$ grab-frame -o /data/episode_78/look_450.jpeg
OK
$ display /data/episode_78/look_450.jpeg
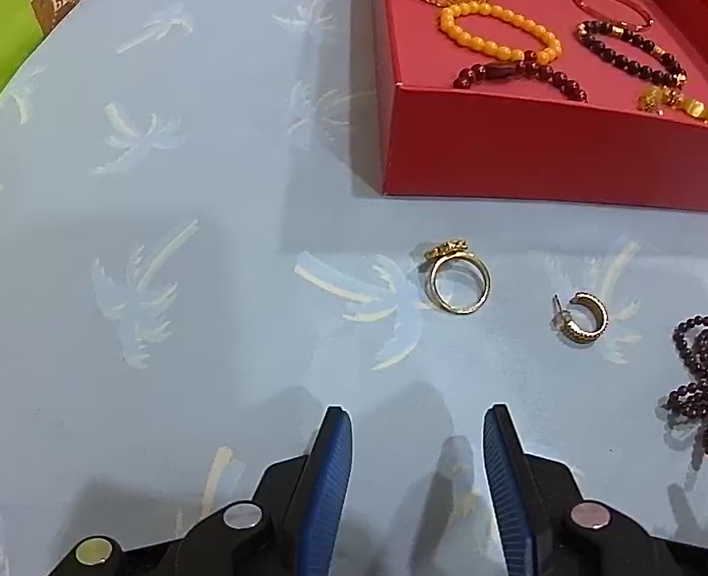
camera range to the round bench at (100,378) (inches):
6
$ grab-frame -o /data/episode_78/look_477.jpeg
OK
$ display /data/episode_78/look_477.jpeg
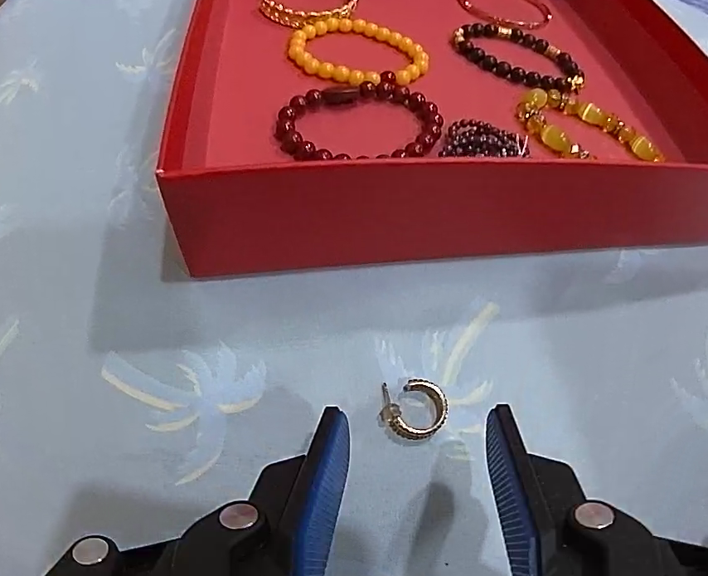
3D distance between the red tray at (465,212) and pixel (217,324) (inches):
3
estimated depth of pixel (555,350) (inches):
6
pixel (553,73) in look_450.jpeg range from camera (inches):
9
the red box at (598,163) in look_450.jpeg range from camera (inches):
6
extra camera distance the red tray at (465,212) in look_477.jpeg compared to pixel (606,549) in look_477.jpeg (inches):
3
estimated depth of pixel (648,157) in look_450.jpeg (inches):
6
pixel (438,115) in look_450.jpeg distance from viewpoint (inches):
6
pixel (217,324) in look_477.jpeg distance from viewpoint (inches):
6
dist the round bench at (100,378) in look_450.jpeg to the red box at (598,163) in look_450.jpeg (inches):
7
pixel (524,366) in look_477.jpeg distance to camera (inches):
6
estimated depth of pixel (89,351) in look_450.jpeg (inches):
6
